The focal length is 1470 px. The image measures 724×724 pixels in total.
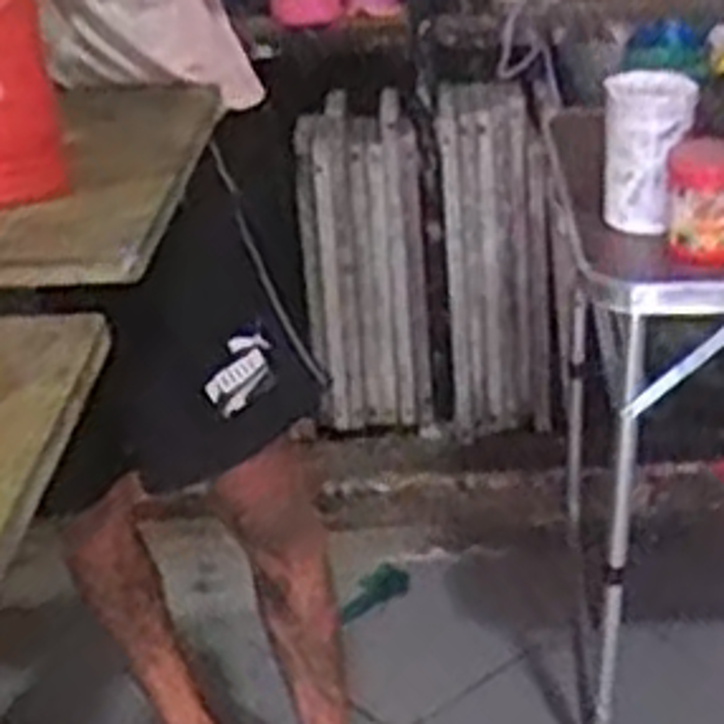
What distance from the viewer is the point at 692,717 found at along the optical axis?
5.938 feet

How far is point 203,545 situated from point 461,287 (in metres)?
0.59

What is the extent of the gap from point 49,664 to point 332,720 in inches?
22.03

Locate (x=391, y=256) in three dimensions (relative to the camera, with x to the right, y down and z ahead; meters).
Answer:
(0.048, -0.163, 2.347)

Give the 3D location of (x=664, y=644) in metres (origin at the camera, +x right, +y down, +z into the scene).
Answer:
(0.380, 0.354, 1.804)

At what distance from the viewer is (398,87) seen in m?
2.26

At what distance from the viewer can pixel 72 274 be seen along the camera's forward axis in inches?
38.84

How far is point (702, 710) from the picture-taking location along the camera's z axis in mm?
1804

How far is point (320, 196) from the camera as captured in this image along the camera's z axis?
233.9 centimetres

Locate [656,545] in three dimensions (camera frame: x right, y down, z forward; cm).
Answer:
(48.5, 30.0, 237.5)

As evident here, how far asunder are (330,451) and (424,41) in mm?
637

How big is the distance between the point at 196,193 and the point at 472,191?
95.2cm

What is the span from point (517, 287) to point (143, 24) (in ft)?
3.59

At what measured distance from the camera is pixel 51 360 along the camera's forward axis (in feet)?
2.81

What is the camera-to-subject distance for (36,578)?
2.09m

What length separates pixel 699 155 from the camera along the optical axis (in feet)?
5.05

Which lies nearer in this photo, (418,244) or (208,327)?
(208,327)

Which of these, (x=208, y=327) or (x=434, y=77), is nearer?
(x=208, y=327)

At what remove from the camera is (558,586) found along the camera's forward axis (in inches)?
89.99

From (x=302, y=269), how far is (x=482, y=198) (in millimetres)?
318
